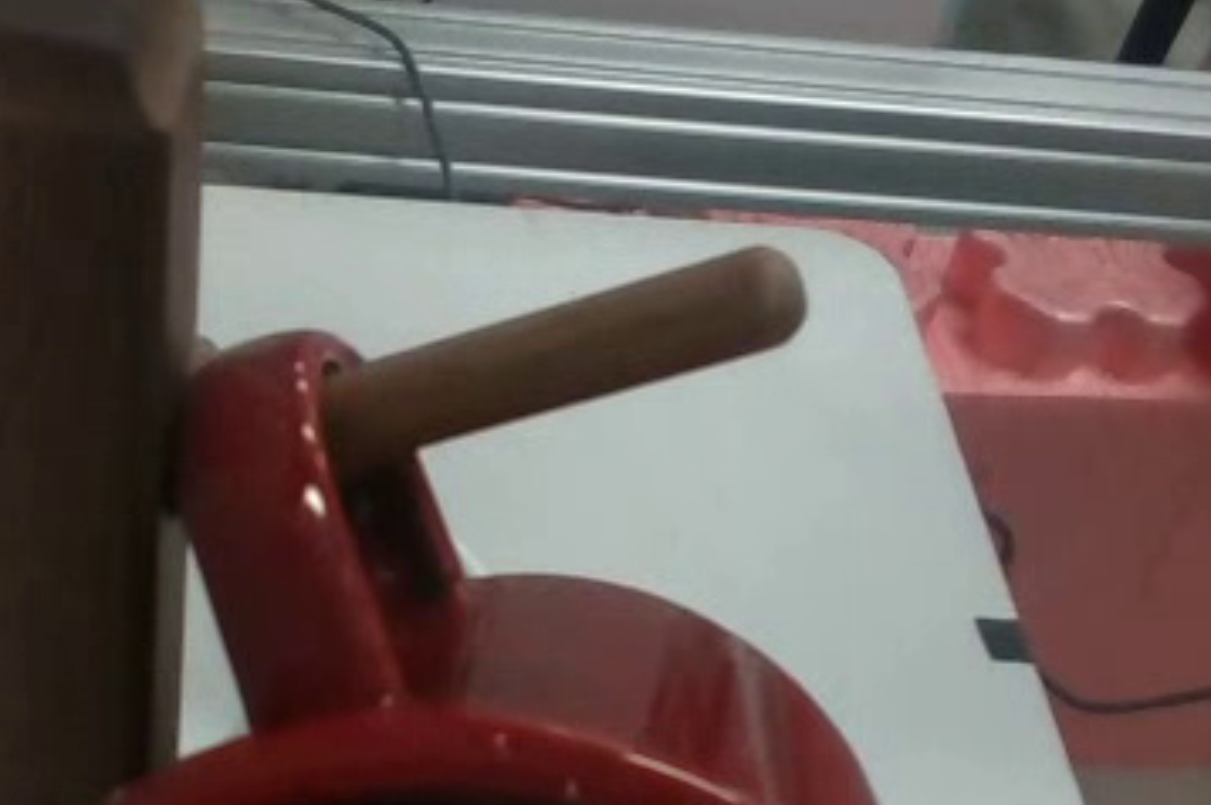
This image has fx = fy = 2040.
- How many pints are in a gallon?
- There are 8 pints in a gallon.
- What is the length of the peg @ 586,353 at its widest or tallest, whichever is longer? Don't use digits.
- forty-five millimetres
- Not the pixel distance, the real one: how far is the peg @ 586,353 from the post @ 42,417? Don't use digits.
- forty-nine millimetres
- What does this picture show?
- A close-up shows a glossy red object with a wooden peg sticking out of it, beside a dark brown wooden piece, with a white board, red material and metal rails behind.
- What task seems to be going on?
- It looks like a red object is being handled or placed near a wooden peg, though the exact task isn't clear.
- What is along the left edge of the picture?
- It is a dark brown piece that looks like wood.
